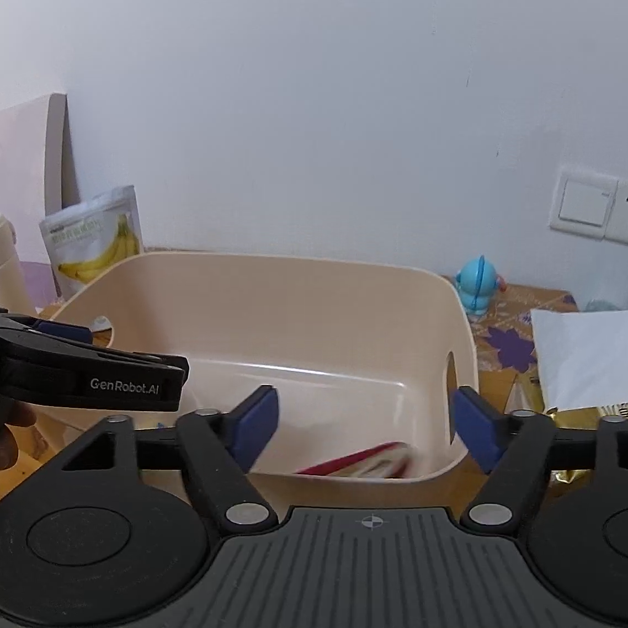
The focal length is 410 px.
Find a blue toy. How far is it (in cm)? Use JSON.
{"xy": [478, 280], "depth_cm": 46.5}
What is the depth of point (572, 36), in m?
0.390
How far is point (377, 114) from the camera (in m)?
0.484
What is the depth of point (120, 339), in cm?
32.5
